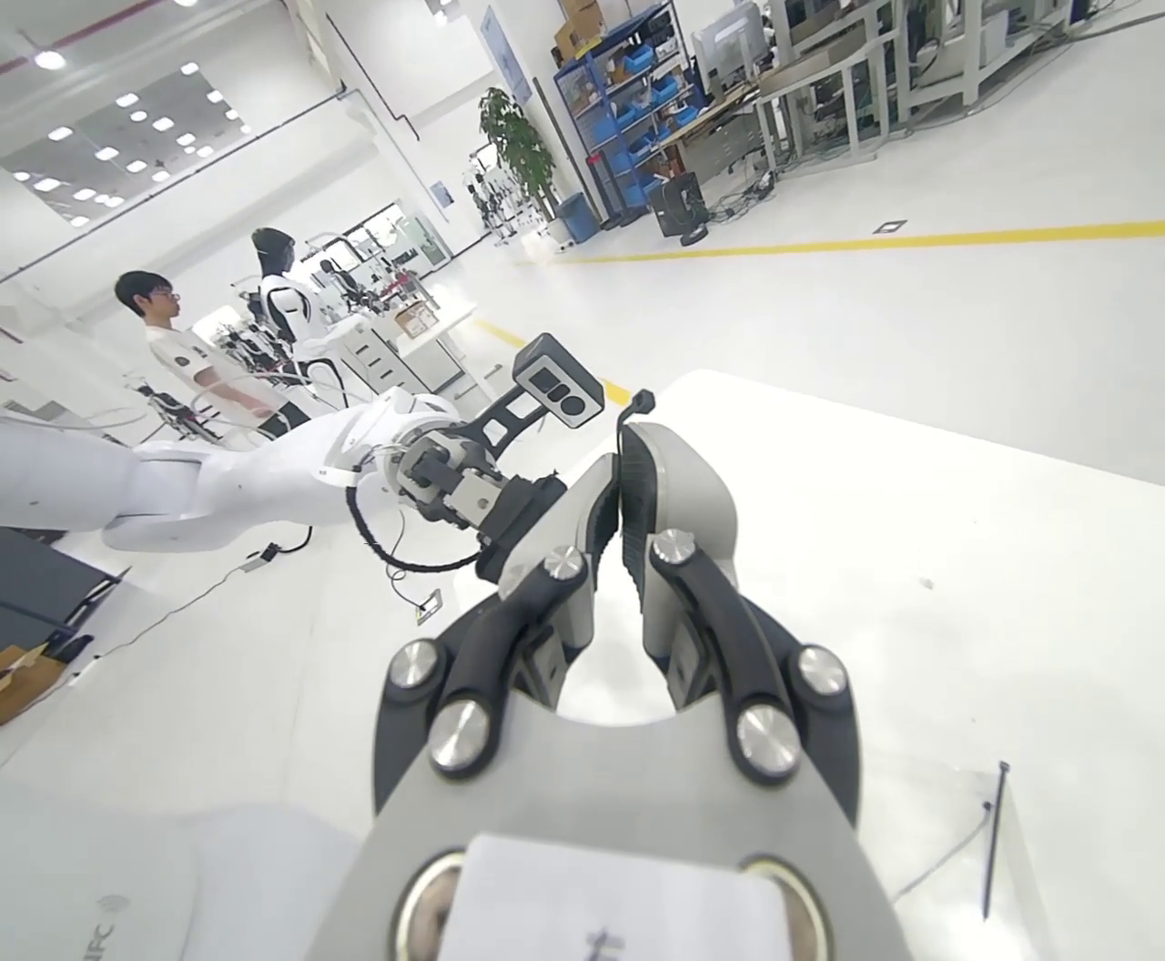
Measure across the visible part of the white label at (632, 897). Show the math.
Actual size: about 3.5 cm
Opposite edges: (455, 897), (782, 897)
Apparent size = 782 - 455 = 327 px
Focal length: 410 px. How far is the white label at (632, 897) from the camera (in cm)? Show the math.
Distance = focal length * actual size / apparent size = 410 * 3.5 / 327 = 4.4 cm
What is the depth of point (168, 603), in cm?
290.8
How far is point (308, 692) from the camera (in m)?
1.67
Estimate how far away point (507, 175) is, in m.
5.14
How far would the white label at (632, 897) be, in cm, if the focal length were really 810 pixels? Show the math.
Distance = focal length * actual size / apparent size = 810 * 3.5 / 327 = 8.7 cm
